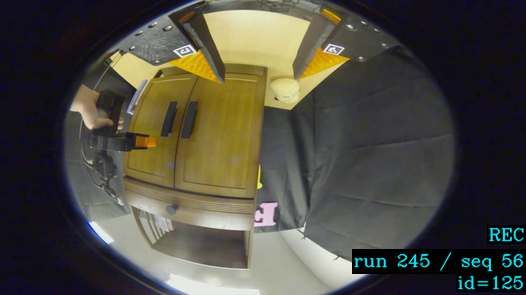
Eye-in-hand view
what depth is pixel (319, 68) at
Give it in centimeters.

9.1 cm

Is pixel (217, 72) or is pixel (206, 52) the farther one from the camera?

pixel (217, 72)

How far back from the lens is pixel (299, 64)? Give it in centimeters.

9.8 cm

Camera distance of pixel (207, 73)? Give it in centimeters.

9.8 cm

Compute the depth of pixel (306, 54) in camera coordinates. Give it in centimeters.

7.7 cm

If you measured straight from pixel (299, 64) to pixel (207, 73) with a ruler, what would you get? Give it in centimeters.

8.7 cm

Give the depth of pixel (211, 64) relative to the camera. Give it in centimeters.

8.4 cm

